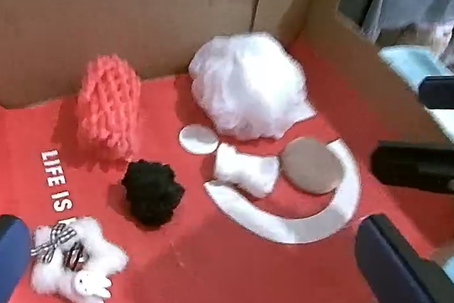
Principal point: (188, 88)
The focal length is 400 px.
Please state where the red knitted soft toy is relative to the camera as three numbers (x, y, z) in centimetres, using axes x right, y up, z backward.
(-5.7, 0.5, -27.6)
